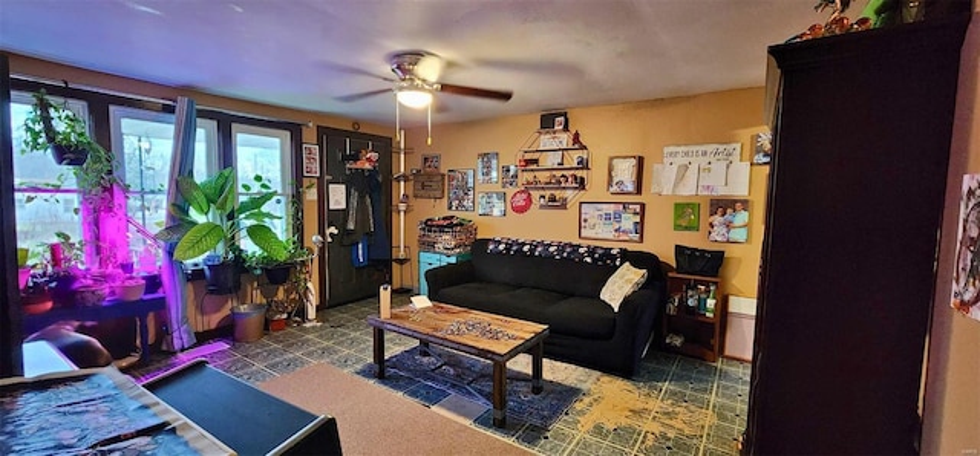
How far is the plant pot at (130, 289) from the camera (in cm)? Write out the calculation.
Edge pixels: (114, 289), (145, 289)
Real size ≈ 21.9 cm
Size in the image = 145 − 114 = 31 px
Focal length ≈ 410 px
Depth = focal length × real size ÷ size in the image = 410 × 21.9 ÷ 31 = 289.6 cm
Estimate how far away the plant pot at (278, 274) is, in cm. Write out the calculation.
Edge pixels: (263, 272), (290, 272)
Real size ≈ 25.5 cm
Size in the image = 290 − 263 = 27 px
Depth = focal length × real size ÷ size in the image = 410 × 25.5 ÷ 27 = 387.2 cm
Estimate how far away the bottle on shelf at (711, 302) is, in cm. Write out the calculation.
Edge pixels: (712, 283), (710, 318)
Real size ≈ 28.3 cm
Size in the image = √((712 − 710)² + (318 − 283)²) = 35 px
Depth = focal length × real size ÷ size in the image = 410 × 28.3 ÷ 35 = 331.5 cm
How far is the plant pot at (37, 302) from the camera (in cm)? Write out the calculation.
Edge pixels: (22, 302), (53, 302)
Real size ≈ 19.6 cm
Size in the image = 53 − 22 = 31 px
Depth = focal length × real size ÷ size in the image = 410 × 19.6 ÷ 31 = 259.2 cm
